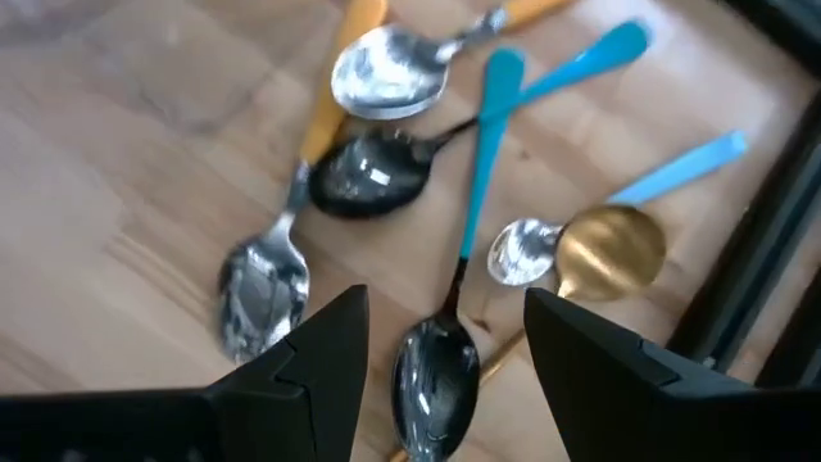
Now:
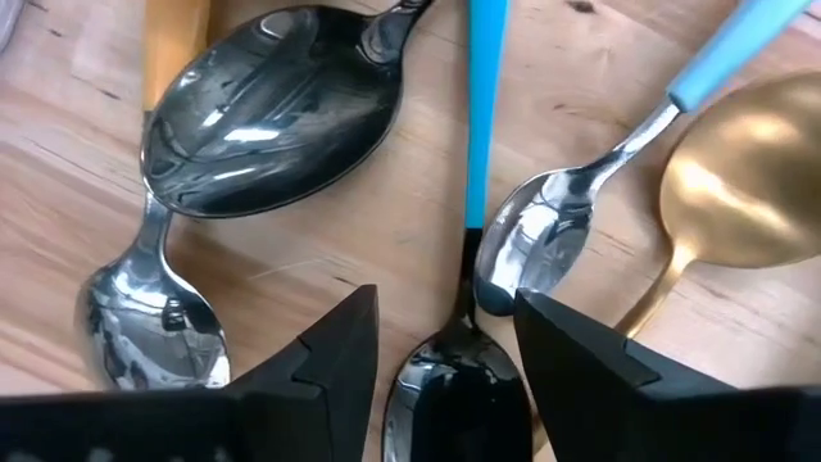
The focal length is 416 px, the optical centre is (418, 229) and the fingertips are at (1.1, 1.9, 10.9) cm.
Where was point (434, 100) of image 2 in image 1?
[447, 186]
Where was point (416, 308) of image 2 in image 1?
[417, 299]
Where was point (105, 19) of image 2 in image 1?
[284, 113]
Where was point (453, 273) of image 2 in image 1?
[447, 282]
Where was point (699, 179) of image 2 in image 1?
[576, 248]
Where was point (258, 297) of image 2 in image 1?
[325, 276]
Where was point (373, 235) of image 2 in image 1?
[400, 251]
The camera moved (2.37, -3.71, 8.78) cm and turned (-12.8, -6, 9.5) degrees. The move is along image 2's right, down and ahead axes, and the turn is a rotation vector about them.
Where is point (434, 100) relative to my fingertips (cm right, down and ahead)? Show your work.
Match in image 1: (447, 186)
Lens distortion: small
Corrected for the turn = (447, 186) rotated by (12.8, 6, -9.5) degrees = (478, 79)
Parallax in x = 478 − 434 = 44 px
Pixels from centre = 478 − 418 = 60 px
Depth = (focal length × move right − pixels from centre × move ahead) / parallax = (416 × 2.37 − 60 × 8.78) / 44 = (985.92 − 526.8) / 44 = 459.12 / 44 = 10.4 cm
Right of the camera = (x − centre x) × depth / focal length = (434 − 418) × 10.4 / 416 = 0.4 cm
Down from the camera = (y − centre y) × depth / focal length = (100 − 229) × 10.4 / 416 = -3.2 cm
From the fingertips = (right, down, depth) − fingertips = (0.4, -3.2, 10.4) − (1.1, 1.9, 10.9) = (-0.7, -5.1, -0.5) cm
If I closed now, would that point be between the fingertips? no
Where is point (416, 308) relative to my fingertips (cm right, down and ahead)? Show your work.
Match in image 1: (417, 299)
Lens distortion: small
Corrected for the turn = (417, 299) rotated by (12.8, 6, -9.5) degrees = (464, 201)
Parallax in y = 201 − 308 = -107 px
Pixels from centre = 201 − 229 = -28 px
Depth = (focal length × move down − pixels from centre × move ahead) / parallax = (416 × (-3.71) − (-28) × 8.78) / (-107) = (-1543.36 − (-245.84)) / (-107) = -1297.52 / (-107) = 12.1 cm
Right of the camera = (x − centre x) × depth / focal length = (416 − 418) × 12.1 / 416 = -0.1 cm
Down from the camera = (y − centre y) × depth / focal length = (308 − 229) × 12.1 / 416 = 2.3 cm
From the fingertips = (right, down, depth) − fingertips = (-0.1, 2.3, 12.1) − (1.1, 1.9, 10.9) = (-1.2, 0.4, 1.2) cm
If I closed now, would that point be between the fingertips? maybe
